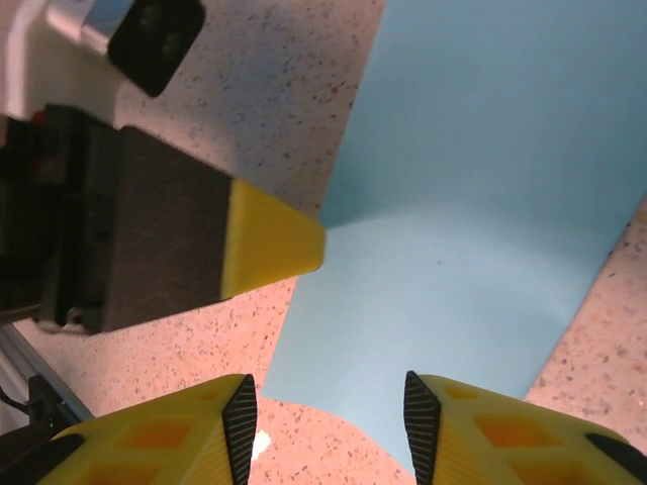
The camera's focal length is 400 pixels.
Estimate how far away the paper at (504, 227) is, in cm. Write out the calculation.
True size ≈ 11.0 cm
Opposite edges: (334, 173), (604, 259)
Apparent size = sqrt((604 - 334)^2 + (259 - 173)^2) = 283 px
Depth = focal length * true size / apparent size = 400 * 11.0 / 283 = 15.5 cm
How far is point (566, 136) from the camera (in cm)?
12.7
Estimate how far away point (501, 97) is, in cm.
13.8
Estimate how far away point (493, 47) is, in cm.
13.8
